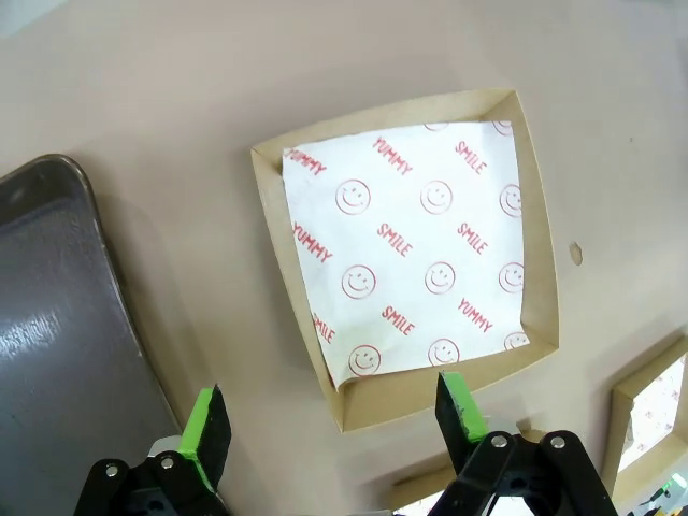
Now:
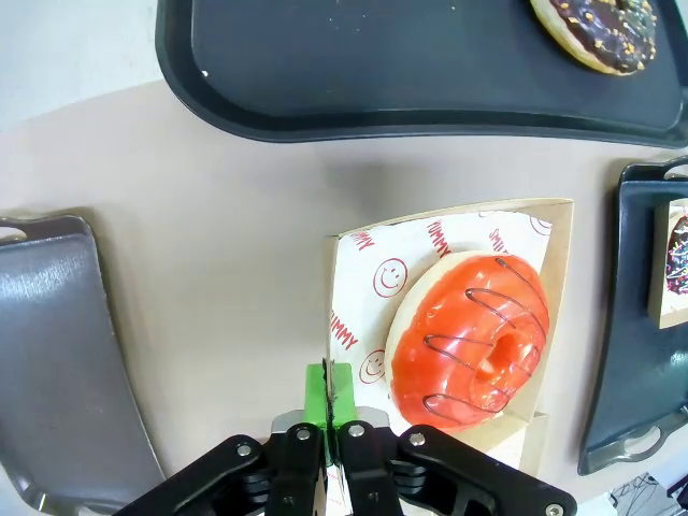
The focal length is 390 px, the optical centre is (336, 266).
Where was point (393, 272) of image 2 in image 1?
moved
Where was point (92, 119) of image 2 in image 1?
[76, 24]
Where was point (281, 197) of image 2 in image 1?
[397, 79]
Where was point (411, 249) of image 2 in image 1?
moved
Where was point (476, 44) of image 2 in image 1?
out of view
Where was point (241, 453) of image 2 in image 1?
on the gripper
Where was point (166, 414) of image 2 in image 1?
[249, 467]
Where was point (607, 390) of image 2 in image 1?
out of view
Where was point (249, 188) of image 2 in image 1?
[347, 71]
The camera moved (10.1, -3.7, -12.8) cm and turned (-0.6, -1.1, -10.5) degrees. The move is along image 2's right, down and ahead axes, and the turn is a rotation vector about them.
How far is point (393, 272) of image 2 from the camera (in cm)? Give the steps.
Same point in image 1: it moved, so can't triangulate
Depth by eye ≈ 15.2 cm
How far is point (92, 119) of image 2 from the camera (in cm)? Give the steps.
Same point in image 1: (76, 24)
Lens distortion: too large to triangulate
Depth by eye ≈ 29.1 cm
